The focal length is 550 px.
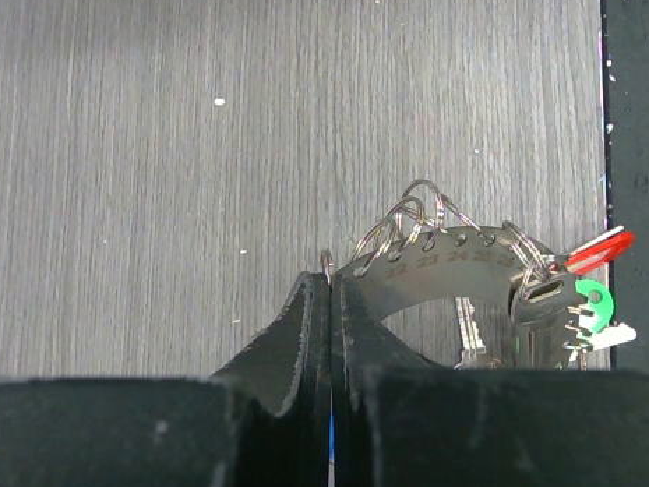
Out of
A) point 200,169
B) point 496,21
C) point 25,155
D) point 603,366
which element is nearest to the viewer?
point 603,366

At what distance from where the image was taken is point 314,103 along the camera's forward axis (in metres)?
0.28

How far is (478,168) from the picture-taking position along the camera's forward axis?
0.836 ft

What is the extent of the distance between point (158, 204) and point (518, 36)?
0.20 metres

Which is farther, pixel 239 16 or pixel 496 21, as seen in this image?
pixel 239 16

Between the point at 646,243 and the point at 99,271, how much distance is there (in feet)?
0.88

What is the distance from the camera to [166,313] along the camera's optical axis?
0.930ft

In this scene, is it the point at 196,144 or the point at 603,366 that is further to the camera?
the point at 196,144

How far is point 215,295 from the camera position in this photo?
27.9cm

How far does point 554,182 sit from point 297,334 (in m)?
0.19

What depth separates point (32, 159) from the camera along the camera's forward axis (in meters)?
0.31

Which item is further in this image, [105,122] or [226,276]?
[105,122]

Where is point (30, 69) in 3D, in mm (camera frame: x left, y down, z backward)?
(169, -100, -314)

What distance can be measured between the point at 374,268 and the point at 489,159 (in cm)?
11.3

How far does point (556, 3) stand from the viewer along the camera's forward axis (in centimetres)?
25.2

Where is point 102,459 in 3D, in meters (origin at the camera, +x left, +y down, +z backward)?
(0.013, 0.012, -0.032)

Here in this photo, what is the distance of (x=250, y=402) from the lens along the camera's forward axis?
40 mm

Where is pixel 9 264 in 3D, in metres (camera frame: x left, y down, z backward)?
(0.174, 0.011, -0.306)

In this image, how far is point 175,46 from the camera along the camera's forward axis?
0.29 meters

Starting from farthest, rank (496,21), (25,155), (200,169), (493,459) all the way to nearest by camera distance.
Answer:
(25,155) > (200,169) > (496,21) > (493,459)

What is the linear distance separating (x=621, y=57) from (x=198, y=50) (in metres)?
0.21

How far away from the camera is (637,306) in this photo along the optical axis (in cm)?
23.5
